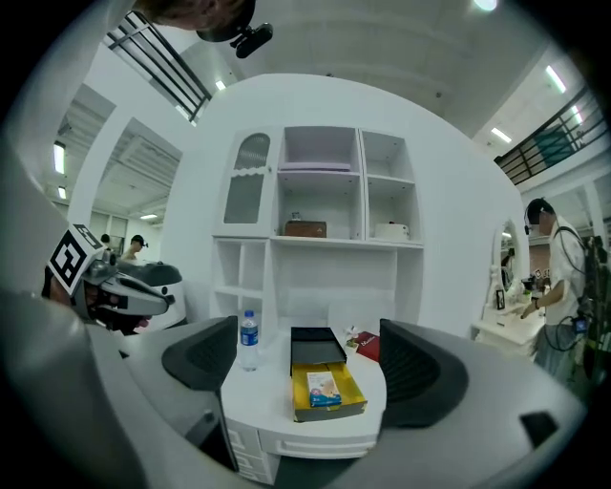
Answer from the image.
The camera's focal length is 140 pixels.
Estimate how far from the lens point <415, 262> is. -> 24 inches
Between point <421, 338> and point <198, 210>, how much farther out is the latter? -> 40 inches
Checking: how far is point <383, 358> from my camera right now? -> 3 inches
